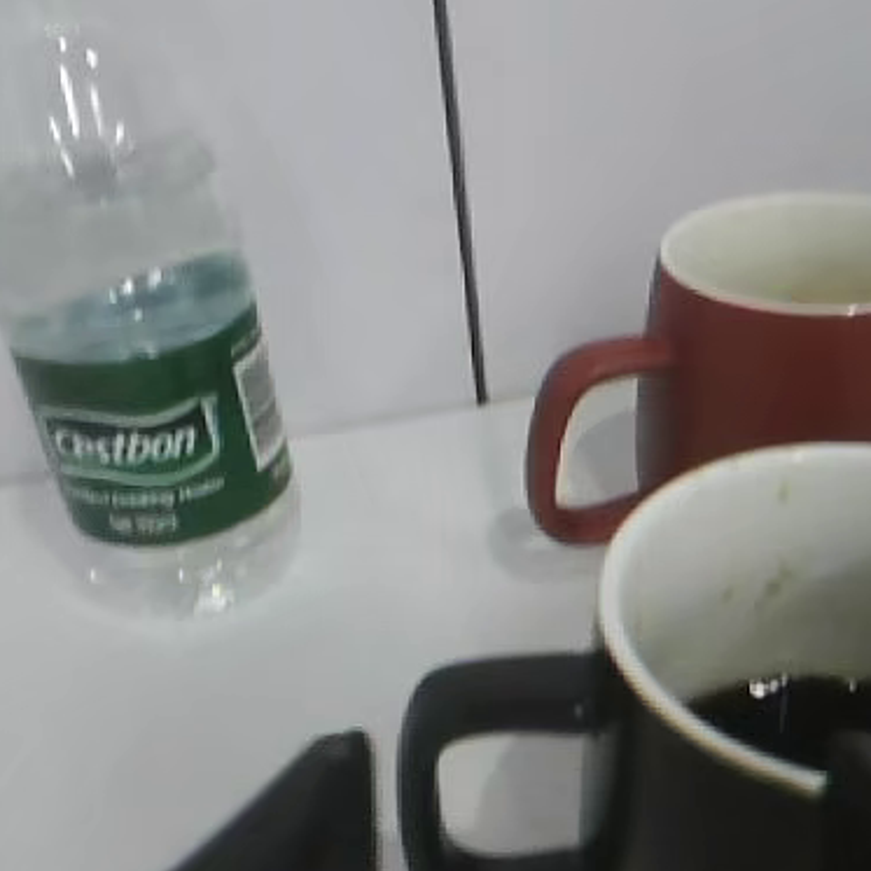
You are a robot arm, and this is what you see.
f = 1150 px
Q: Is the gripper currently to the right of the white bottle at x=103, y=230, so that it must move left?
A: Yes
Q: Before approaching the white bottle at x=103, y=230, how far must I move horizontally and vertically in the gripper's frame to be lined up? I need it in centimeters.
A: Move 10.7cm left and 3.8cm up.
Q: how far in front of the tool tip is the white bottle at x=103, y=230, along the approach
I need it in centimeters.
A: 16.1cm more.
